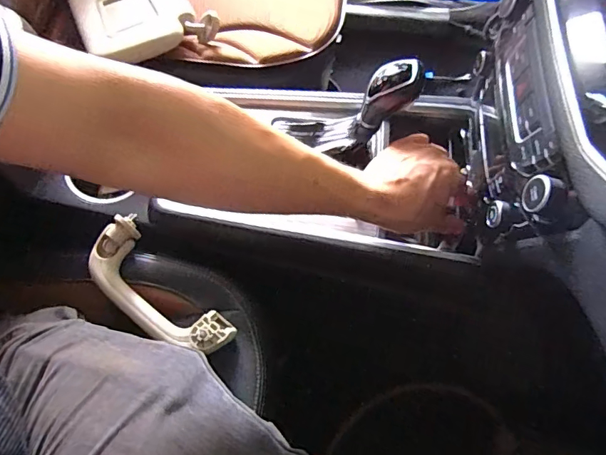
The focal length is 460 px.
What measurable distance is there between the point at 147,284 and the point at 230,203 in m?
0.183

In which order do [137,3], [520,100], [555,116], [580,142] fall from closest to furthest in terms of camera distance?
1. [580,142]
2. [555,116]
3. [520,100]
4. [137,3]

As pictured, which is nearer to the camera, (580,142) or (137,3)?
(580,142)

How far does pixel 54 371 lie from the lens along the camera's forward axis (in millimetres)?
407

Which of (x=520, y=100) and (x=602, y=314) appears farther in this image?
(x=520, y=100)

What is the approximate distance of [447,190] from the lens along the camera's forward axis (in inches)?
18.43

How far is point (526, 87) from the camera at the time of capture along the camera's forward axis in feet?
1.392

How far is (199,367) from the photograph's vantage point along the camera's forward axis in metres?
0.432

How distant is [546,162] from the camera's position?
1.243 feet

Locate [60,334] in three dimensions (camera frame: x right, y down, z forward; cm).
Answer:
(-23.7, 10.4, 44.9)

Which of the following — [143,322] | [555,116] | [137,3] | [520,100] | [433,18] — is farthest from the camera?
[433,18]

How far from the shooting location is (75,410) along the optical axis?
38.0 cm

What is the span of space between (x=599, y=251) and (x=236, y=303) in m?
0.359

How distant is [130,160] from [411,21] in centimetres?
102.2

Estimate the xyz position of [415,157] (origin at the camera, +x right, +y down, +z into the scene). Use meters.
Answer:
(0.117, -0.072, 0.476)

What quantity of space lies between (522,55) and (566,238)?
19.1 cm

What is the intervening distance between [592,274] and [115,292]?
45.3 cm

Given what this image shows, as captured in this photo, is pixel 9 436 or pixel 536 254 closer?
pixel 9 436

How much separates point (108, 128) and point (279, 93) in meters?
0.347

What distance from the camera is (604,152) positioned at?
1.012 feet

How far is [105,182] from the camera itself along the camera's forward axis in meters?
0.340

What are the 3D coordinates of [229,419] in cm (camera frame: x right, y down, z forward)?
(-6.3, 16.3, 38.9)

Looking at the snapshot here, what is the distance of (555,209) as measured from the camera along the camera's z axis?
37.5 cm
